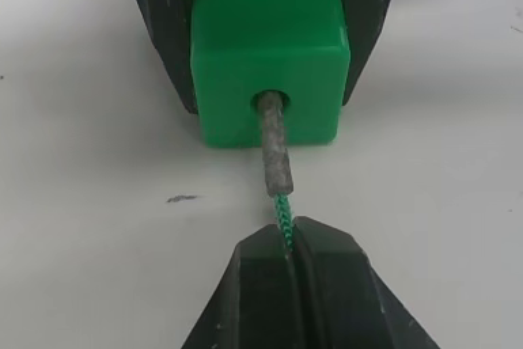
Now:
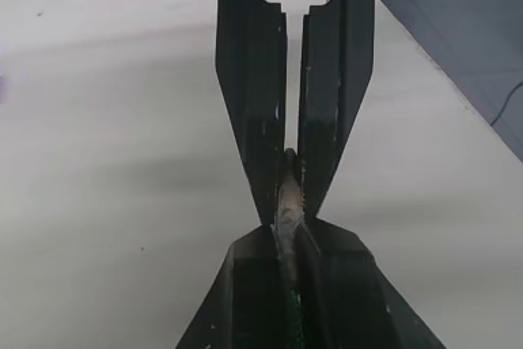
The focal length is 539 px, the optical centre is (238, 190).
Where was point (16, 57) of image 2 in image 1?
out of view
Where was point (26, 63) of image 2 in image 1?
out of view
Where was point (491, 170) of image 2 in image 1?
out of view
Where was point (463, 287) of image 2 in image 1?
[430, 121]
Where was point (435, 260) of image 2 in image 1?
[395, 85]
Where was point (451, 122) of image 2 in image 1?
out of view
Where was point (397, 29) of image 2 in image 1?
out of view
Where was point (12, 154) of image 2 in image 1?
out of view
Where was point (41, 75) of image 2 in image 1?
out of view
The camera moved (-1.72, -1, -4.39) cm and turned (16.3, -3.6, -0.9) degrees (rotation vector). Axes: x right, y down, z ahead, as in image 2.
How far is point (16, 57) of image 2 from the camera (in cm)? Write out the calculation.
In image 1: out of view, so can't triangulate
Depth by eye ≈ 29.5 cm
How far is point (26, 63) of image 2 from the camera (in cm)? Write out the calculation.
In image 1: out of view, so can't triangulate
Depth by eye ≈ 28.9 cm
